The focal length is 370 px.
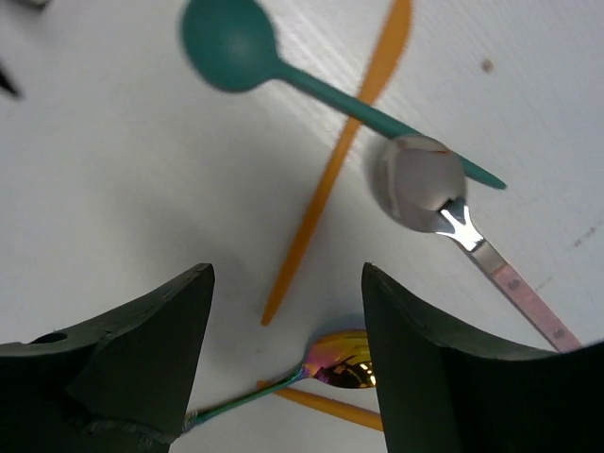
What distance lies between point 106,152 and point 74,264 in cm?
6.7

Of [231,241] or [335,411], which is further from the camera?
[335,411]

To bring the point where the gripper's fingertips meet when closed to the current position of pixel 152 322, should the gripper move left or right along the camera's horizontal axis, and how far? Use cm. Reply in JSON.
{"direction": "left", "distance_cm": 3.0}

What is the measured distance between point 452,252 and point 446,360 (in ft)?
0.51

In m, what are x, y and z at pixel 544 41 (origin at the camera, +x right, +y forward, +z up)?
(0.119, 0.179, 0.093)

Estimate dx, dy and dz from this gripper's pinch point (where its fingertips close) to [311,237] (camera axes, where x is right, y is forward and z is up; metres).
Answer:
(0.012, 0.054, 0.014)

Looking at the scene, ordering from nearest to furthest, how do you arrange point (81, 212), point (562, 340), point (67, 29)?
point (67, 29) → point (81, 212) → point (562, 340)

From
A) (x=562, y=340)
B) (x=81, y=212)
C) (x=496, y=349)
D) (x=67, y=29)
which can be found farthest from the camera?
(x=562, y=340)

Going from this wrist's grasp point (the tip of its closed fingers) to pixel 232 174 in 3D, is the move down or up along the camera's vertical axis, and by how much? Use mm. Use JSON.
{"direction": "up", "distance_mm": 47}

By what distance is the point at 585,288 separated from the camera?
216mm

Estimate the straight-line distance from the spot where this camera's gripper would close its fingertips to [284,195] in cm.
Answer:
5.9

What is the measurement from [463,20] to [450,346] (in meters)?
0.17

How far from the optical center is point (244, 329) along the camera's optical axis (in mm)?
218

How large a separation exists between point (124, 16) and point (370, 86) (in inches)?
4.78

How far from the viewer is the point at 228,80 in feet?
0.56

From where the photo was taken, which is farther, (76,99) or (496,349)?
(76,99)

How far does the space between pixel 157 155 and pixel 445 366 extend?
0.17 m

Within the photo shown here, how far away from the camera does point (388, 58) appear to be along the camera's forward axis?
0.587 ft

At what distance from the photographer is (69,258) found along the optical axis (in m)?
0.20

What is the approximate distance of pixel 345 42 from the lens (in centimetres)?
17.7

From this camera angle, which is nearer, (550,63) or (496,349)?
(496,349)

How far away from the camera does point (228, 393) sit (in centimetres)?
23.0

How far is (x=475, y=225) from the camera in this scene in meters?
0.20

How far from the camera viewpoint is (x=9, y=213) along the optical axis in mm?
196

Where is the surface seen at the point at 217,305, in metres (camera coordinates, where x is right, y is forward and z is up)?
(-0.049, 0.213, -0.042)

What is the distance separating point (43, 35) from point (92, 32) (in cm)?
2.3

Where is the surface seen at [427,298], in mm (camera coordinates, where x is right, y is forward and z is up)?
(73, 215, -39)
